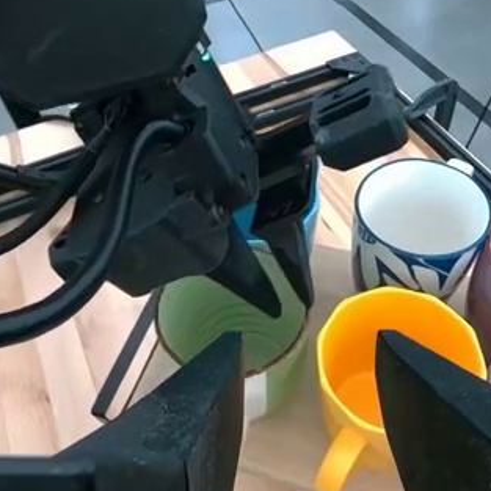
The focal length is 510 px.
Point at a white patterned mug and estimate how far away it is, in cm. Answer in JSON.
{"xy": [421, 228], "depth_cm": 31.4}
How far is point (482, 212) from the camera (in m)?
0.317
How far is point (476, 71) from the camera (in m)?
2.282
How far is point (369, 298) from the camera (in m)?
0.301
